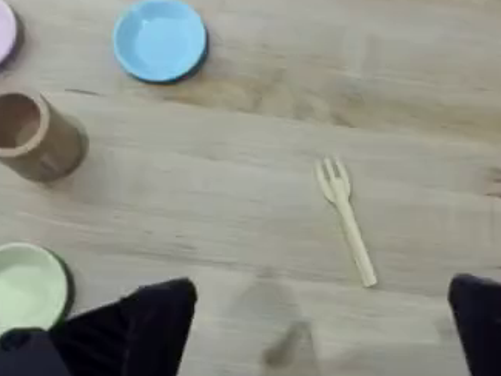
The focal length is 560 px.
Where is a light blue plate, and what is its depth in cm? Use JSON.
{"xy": [159, 37], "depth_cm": 49.0}
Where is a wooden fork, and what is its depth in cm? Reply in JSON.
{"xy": [344, 219], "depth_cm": 46.2}
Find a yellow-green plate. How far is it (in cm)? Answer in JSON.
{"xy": [14, 288], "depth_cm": 44.4}
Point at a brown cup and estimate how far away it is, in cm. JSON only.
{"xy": [26, 134], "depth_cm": 44.8}
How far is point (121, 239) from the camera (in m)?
0.46
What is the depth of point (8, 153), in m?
0.41
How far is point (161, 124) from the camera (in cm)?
47.9
